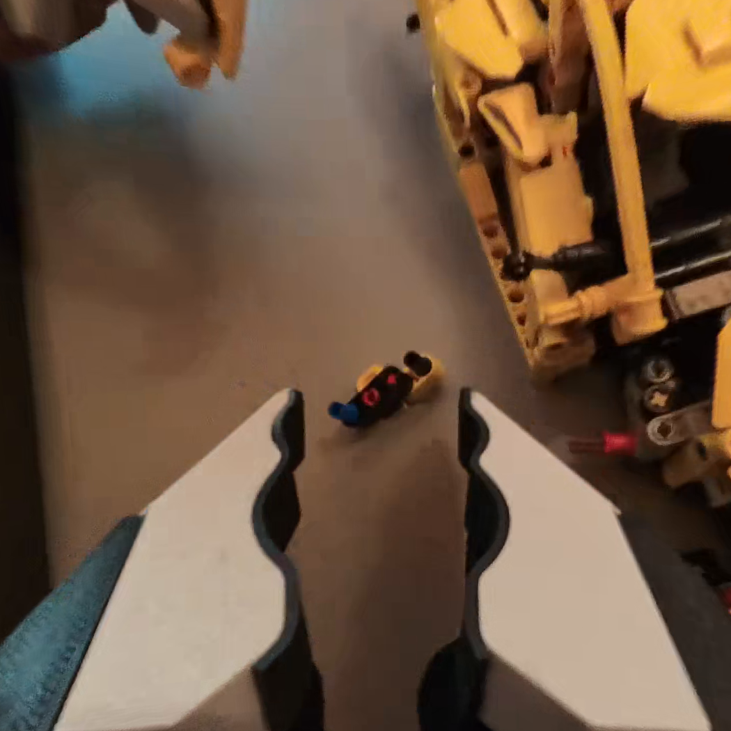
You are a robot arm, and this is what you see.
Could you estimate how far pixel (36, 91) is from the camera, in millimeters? approximately 261 mm
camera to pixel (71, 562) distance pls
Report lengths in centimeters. approximately 18 cm
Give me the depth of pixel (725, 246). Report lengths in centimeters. approximately 13 cm
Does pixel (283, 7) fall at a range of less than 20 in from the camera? yes
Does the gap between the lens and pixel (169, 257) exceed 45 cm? no
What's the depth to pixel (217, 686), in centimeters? approximately 6 cm
